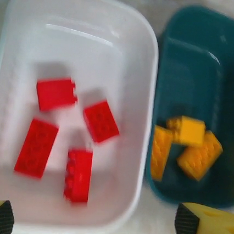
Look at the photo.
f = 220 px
Q: I need to line up with the dark teal tub at (217, 71). How far sideways?
A) right 19.6cm B) left 19.6cm
A: A
Q: I need to line up with the white tub at (85, 44). How far sideways?
A: Left 1.2cm
Q: Measured only along the gripper's pointing direction, how far away from the fingertips is the white tub at (85, 44)?
A) 14.6cm B) 23.3cm
A: B
Q: Along the approach direction, how far must the gripper still advance to reach the dark teal tub at (217, 71)?
A) 16.4cm B) 28.2cm
A: B
